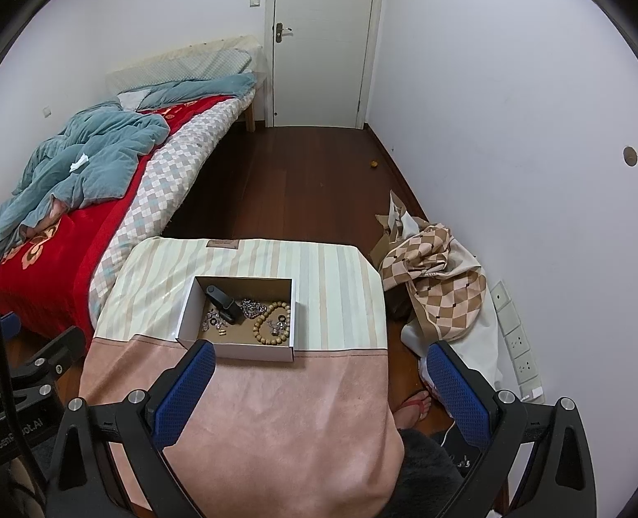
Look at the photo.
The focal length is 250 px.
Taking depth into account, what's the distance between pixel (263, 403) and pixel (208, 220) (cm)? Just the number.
111
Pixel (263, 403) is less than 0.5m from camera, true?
Yes
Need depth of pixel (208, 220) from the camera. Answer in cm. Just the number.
123
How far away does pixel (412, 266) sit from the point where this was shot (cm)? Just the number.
76
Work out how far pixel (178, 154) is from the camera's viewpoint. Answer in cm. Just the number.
79
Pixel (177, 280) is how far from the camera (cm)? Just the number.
46
